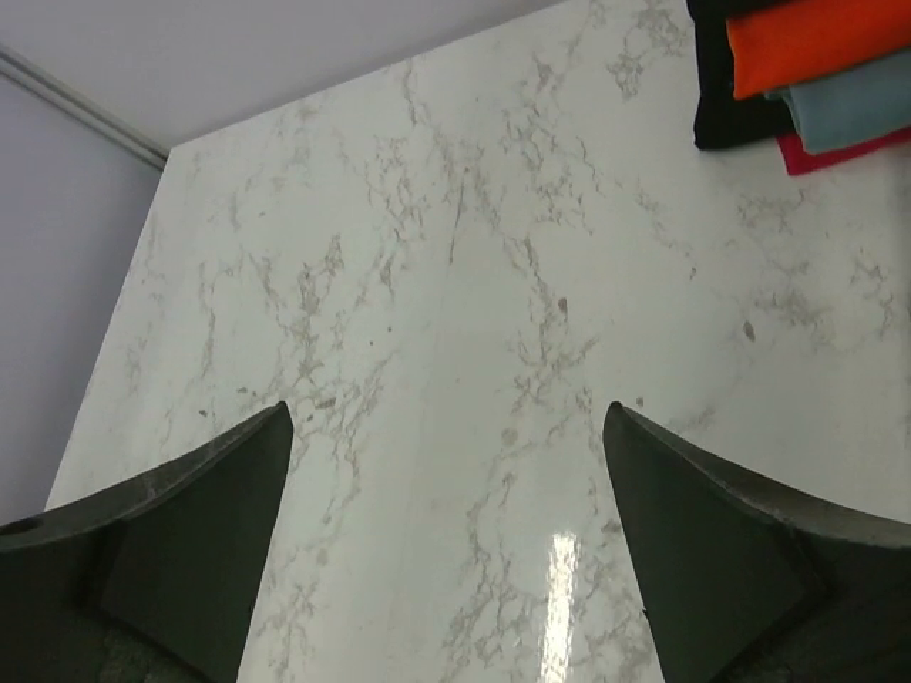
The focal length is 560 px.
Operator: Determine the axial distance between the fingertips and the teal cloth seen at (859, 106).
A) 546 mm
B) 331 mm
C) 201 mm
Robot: C
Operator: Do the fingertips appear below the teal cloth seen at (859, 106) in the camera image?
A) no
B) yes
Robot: B
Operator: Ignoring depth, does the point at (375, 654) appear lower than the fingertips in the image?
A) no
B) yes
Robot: B
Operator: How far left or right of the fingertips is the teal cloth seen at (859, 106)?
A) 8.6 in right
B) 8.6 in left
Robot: A
